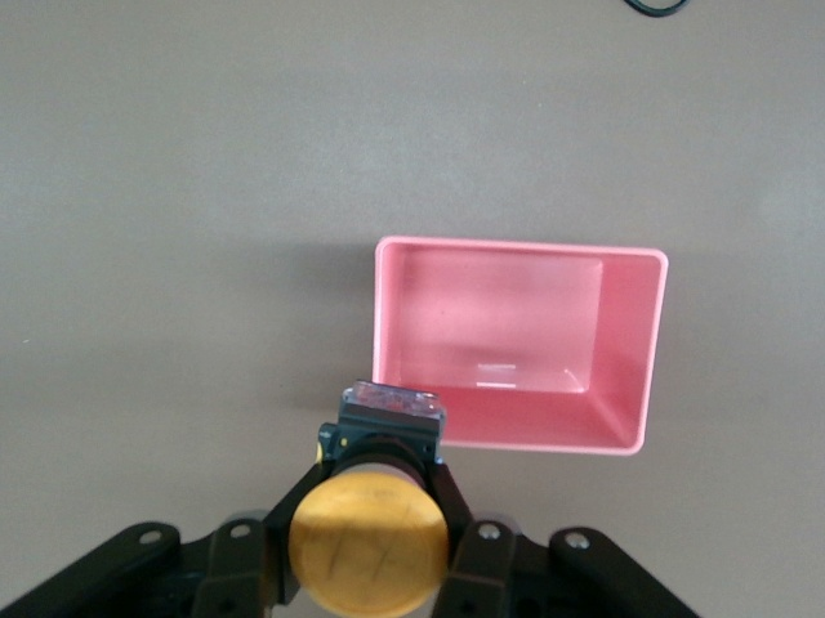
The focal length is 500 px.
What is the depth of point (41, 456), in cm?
35.4
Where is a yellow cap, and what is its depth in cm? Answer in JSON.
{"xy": [368, 533], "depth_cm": 11.7}
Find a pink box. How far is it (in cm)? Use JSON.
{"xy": [531, 335], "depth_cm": 32.3}
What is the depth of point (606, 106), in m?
0.30
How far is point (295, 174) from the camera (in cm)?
31.1
